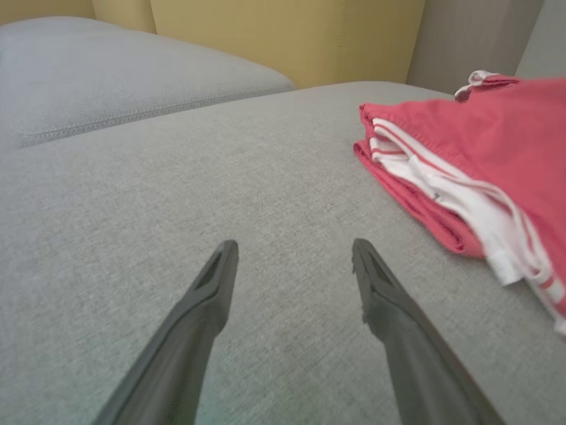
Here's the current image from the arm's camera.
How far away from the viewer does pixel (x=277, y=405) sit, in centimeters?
Pixel (x=277, y=405) sits about 9.9 cm away.

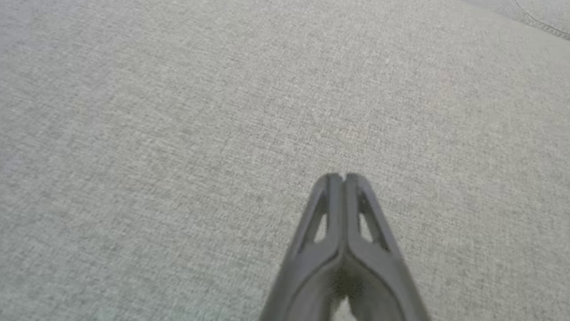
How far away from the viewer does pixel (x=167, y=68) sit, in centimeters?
Pixel (x=167, y=68) sits about 21.4 cm away.

